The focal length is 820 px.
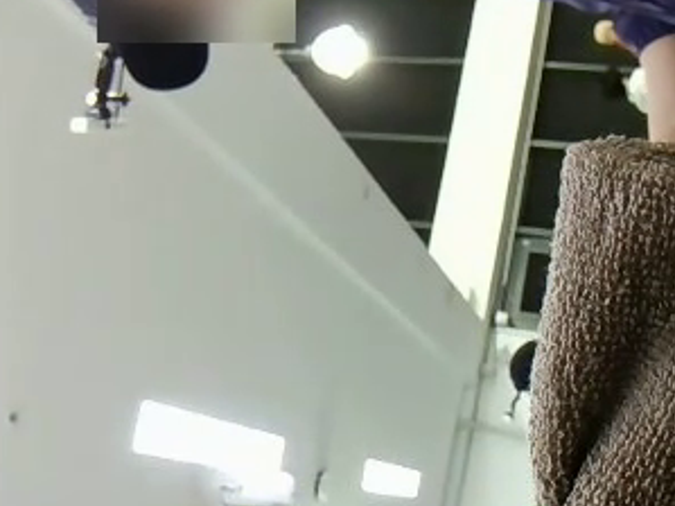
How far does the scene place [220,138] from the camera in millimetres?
2953

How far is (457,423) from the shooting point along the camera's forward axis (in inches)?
213.53

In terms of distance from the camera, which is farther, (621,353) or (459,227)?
(459,227)

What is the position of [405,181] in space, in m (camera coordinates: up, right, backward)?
(0.518, 0.482, -5.931)

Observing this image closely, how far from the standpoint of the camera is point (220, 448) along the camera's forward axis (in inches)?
118.15

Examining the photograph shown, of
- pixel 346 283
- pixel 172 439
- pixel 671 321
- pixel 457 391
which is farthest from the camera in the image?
pixel 457 391

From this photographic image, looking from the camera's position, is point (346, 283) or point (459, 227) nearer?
point (346, 283)

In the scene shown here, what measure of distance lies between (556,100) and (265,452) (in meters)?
4.073

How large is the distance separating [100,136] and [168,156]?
0.331m

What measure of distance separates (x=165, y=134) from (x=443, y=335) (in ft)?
9.672

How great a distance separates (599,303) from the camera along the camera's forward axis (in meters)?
0.106

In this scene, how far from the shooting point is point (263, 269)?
128.28 inches

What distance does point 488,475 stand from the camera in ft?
17.855

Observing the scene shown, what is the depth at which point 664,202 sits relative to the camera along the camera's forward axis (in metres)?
0.100

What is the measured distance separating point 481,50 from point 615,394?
6.170 metres

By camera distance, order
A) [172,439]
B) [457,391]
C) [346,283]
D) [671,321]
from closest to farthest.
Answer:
1. [671,321]
2. [172,439]
3. [346,283]
4. [457,391]

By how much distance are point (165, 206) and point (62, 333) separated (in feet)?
2.003

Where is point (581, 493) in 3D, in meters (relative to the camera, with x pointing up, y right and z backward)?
(-0.033, 0.034, -0.108)

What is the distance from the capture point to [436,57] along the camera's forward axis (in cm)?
590.8

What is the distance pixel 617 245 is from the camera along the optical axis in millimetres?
104

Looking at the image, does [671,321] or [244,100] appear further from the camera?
[244,100]

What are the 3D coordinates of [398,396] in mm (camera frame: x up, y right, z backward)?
(-799, 335, -4548)

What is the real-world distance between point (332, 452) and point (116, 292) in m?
1.711
